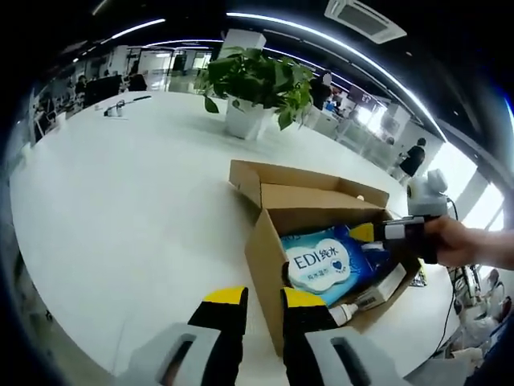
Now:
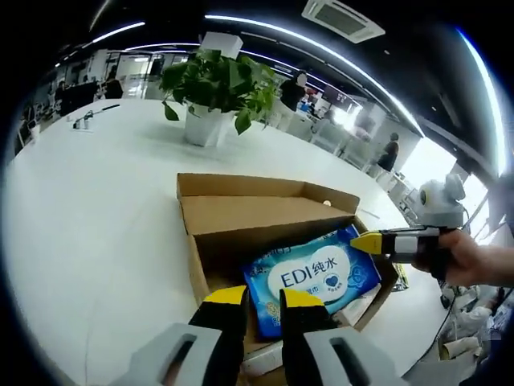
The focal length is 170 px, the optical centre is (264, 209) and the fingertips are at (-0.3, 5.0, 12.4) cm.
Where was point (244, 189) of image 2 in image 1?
[292, 179]
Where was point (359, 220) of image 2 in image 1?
[388, 214]
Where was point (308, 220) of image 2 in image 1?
[350, 208]
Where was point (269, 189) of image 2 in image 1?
[311, 181]
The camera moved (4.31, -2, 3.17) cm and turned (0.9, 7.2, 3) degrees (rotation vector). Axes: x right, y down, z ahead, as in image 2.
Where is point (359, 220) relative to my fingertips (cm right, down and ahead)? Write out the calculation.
In image 1: (388, 214)
Lens distortion: too large to triangulate
Depth ≈ 28.9 cm
Right of the camera ≈ 18.2 cm
Down from the camera ≈ 2.2 cm
From the fingertips = (right, down, depth) - fingertips = (18.2, 2.2, 28.9) - (-0.3, 5.0, 12.4) = (18.5, -2.8, 16.5) cm
Between the fingers? no
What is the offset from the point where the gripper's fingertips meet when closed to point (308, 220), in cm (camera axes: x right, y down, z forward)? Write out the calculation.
In image 1: (350, 208)
Lens distortion: too large to triangulate
Depth ≈ 22.4 cm
Right of the camera ≈ 6.0 cm
Down from the camera ≈ 1.6 cm
From the fingertips = (right, down, depth) - fingertips = (6.0, 1.6, 22.4) - (-0.3, 5.0, 12.4) = (6.3, -3.4, 10.0) cm
Between the fingers? no
